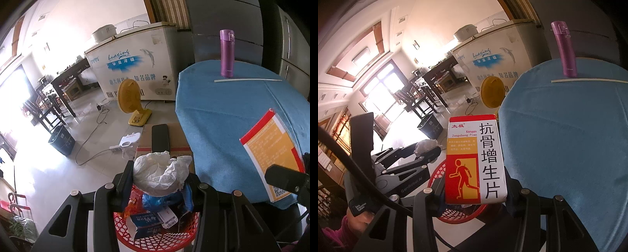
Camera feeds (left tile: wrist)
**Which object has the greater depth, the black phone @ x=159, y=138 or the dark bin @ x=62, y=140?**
The dark bin is the farther one.

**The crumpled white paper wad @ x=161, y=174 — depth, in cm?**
About 9.2 centimetres from the camera.

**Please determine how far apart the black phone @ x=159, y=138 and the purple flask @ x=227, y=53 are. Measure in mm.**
Around 472 millimetres, point to point.

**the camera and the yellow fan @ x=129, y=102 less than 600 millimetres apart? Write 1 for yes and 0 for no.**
0

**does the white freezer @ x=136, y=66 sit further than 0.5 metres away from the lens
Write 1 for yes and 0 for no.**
1

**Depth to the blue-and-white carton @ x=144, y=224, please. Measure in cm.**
Estimated at 23.0 centimetres.

